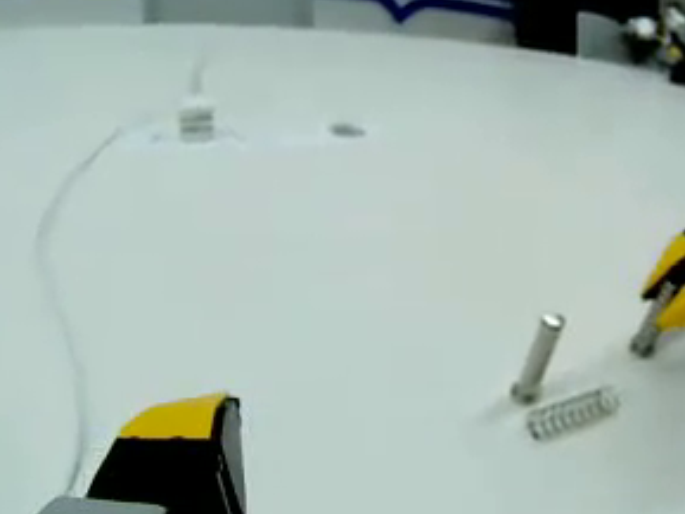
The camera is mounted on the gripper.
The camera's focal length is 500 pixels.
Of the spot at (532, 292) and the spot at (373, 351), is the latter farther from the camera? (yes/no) No
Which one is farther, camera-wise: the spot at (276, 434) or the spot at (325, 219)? The spot at (325, 219)
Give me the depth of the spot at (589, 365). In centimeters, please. Approx. 27.8 cm
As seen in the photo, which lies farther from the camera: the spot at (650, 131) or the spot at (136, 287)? The spot at (650, 131)
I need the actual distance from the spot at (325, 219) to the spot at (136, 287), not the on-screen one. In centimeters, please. Approx. 16.1 cm
